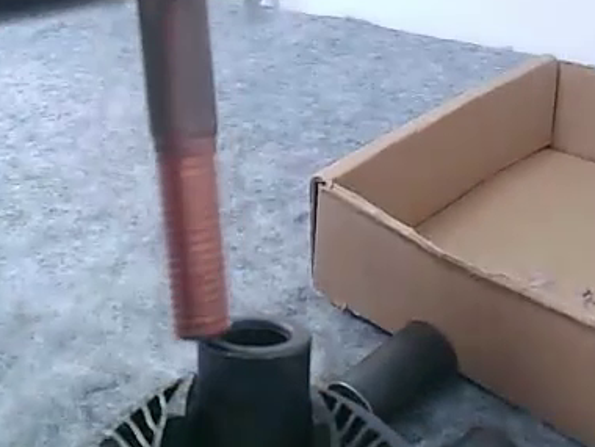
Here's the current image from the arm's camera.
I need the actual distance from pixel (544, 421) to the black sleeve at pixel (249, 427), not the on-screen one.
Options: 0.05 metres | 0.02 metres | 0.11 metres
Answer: 0.11 metres
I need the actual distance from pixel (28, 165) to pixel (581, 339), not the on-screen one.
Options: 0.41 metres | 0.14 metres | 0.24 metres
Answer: 0.24 metres
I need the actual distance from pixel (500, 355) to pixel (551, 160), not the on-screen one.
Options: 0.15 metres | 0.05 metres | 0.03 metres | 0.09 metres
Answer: 0.15 metres
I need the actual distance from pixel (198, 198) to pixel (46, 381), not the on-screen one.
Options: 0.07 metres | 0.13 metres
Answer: 0.13 metres
